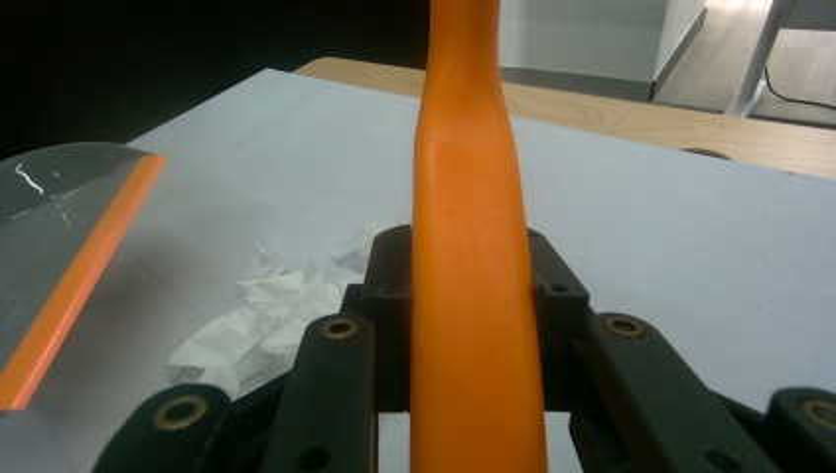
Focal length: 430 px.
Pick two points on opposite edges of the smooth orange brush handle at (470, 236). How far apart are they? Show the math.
Physical size ≈ 2.2 cm
Edges: (415, 236), (525, 236)
Apparent size = 525 - 415 = 110 px
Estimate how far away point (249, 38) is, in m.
0.63
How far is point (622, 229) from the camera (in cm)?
27.3
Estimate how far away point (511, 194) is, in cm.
8.8
